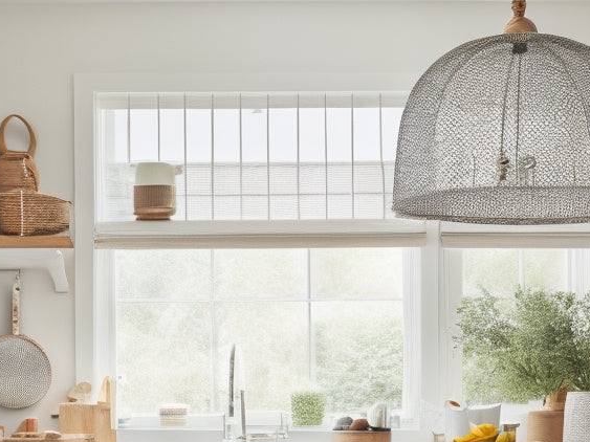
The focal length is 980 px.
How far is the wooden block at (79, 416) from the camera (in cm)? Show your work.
Edges: (58, 418), (95, 418)
Physical span ≈ 15.6 cm
Span in the image = 95 − 58 = 37 px
Distance = focal length × physical span / span in the image = 980 × 15.6 / 37 = 413.2 cm
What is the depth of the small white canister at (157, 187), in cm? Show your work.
Edges: (157, 161), (157, 220)
Physical span ≈ 24.7 cm
Span in the image = 220 − 161 = 59 px
Distance = focal length × physical span / span in the image = 980 × 24.7 / 59 = 410.3 cm
